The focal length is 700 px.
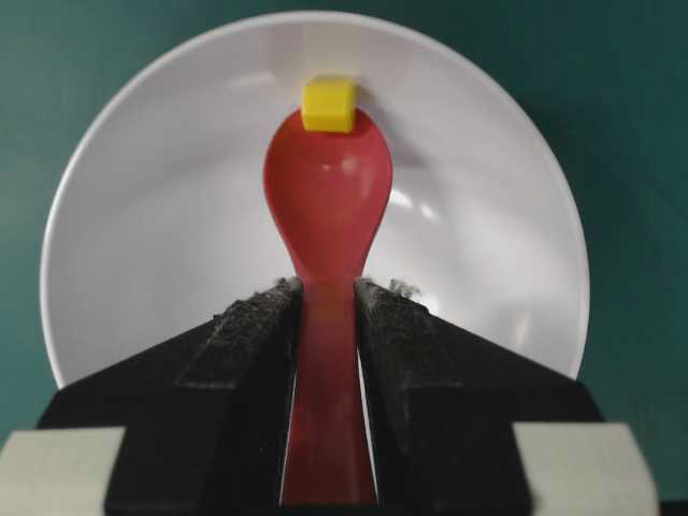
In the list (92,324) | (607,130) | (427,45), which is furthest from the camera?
(607,130)

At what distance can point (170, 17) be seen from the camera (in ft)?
0.846

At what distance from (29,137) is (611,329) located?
0.753ft

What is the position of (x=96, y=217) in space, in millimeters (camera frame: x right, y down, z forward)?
(-72, -15, 205)

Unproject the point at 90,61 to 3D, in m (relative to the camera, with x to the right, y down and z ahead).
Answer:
(-0.094, -0.078, 0.263)

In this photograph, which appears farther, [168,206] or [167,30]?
[167,30]

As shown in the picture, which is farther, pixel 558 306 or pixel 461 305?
pixel 461 305

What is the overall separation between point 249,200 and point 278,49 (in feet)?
0.190

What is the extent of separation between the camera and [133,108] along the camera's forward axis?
20.0cm

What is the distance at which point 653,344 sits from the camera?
253 millimetres

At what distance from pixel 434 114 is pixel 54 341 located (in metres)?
0.127

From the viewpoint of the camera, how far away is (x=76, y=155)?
197 millimetres

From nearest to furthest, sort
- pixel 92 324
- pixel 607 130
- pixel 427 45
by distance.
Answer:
pixel 427 45, pixel 92 324, pixel 607 130

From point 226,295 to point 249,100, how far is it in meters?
0.067

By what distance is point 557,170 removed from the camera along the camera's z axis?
18.7cm

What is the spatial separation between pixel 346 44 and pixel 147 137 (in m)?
0.066

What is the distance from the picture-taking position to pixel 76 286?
20.1cm

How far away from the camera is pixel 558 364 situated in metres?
0.196

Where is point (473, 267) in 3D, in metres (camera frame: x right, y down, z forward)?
(0.044, 0.000, 0.230)

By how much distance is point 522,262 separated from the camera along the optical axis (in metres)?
0.212

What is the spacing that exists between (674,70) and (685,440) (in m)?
0.133

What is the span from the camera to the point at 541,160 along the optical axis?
188 millimetres
